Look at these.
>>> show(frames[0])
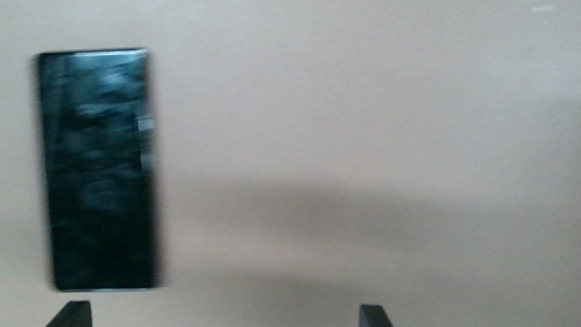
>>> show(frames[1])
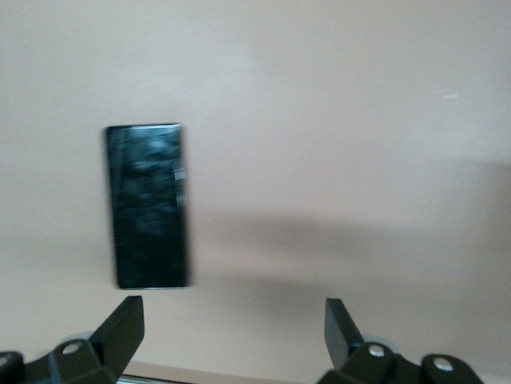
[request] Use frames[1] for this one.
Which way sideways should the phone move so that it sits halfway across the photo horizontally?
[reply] Right
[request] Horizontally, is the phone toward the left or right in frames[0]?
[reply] Left
